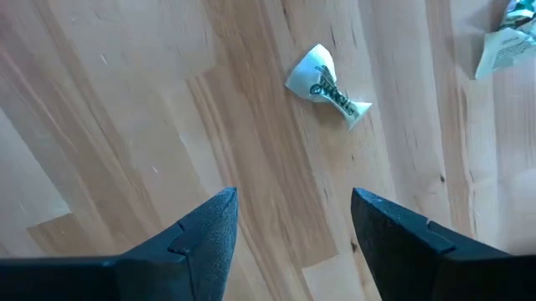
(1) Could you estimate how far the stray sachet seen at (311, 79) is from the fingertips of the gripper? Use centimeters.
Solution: approx 9.1 cm
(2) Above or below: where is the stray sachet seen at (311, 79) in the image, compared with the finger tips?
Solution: above
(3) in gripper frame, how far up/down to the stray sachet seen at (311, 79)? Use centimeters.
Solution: up by 3.8 cm
